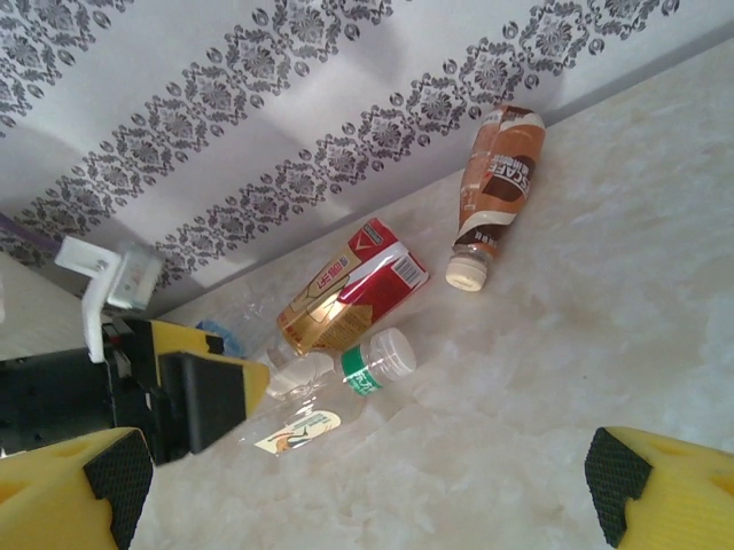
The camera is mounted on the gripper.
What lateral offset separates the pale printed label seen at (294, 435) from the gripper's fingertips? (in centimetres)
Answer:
I'd say 6.1 cm left.
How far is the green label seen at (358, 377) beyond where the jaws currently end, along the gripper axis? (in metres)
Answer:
Estimated 0.214 m.
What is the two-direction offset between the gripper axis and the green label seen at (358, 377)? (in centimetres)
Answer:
It's 0.7 cm left and 14.8 cm down.
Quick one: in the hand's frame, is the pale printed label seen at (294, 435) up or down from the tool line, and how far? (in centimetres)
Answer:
Move 20.9 cm down.
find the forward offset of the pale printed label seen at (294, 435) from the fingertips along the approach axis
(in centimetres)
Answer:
Still 21.4 cm.
